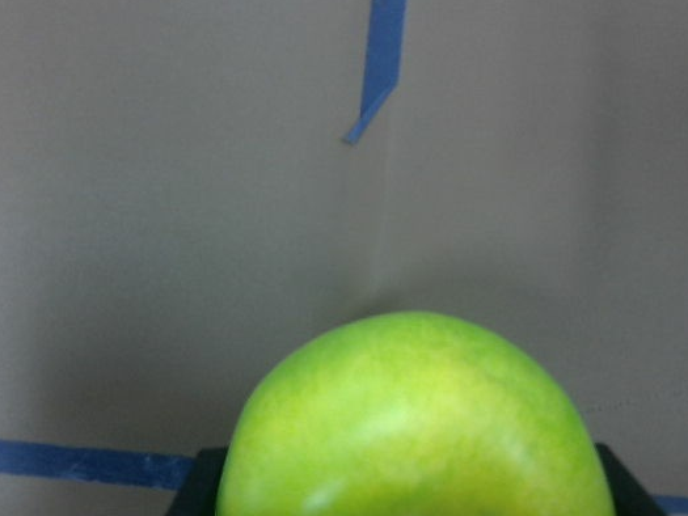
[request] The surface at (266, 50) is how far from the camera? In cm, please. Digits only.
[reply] 17.2
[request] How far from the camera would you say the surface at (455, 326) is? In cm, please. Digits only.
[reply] 14.5
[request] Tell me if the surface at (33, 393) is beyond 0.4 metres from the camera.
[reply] No.
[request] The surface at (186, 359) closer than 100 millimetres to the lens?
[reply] No.
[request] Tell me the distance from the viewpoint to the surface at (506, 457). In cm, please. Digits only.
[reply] 12.1
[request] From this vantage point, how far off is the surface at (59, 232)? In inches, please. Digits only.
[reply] 6.9
